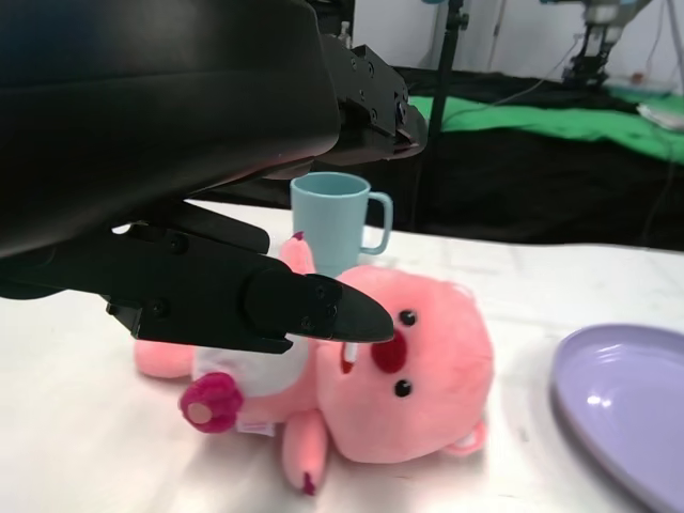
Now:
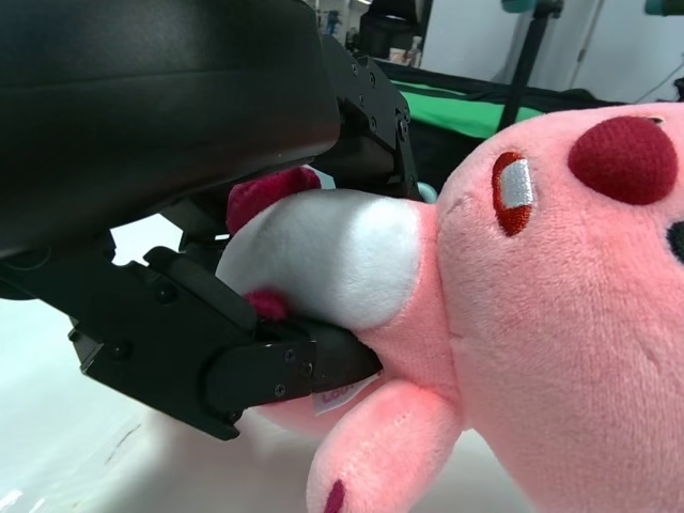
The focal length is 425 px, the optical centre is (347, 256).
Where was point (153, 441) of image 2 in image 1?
hidden
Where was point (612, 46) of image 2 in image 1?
[520, 24]
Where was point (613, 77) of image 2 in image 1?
[525, 52]
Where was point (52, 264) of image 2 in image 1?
on the gripper
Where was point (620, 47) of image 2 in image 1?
[527, 25]
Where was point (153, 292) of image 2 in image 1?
on the gripper
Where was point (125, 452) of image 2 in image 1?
hidden
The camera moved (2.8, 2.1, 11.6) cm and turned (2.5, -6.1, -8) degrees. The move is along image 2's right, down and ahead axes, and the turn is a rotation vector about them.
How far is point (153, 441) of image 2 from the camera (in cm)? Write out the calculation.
Same point in image 1: hidden, so can't triangulate
Depth ≈ 18.9 cm
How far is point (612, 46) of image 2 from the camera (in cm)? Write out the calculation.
Same point in image 1: (520, 24)
Lens distortion: small
Without the rotation = (520, 24) rotated by (-2.5, 6.1, 8) degrees = (602, 66)
Shift in y = 66 - 46 = 20 px
Pixels from centre = 66 - 256 = -190 px
Depth = (focal length · move down - pixels from centre · move ahead) / shift = (425 · 2.1 - (-190) · 11.6) / 20 = (892.5 - (-2204)) / 20 = 3096.5 / 20 = 154.8 cm
